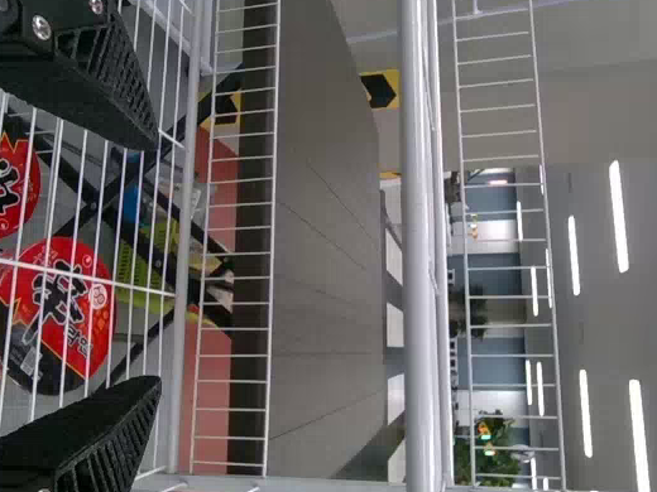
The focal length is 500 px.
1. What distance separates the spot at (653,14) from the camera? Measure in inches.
~56.2 in
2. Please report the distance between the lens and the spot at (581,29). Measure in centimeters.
~148.3 cm
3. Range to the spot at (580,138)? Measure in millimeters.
~1875 mm
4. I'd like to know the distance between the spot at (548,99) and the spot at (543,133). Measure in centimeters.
~23.3 cm
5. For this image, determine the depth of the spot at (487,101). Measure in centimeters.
~169.1 cm
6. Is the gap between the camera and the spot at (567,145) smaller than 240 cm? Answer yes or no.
yes
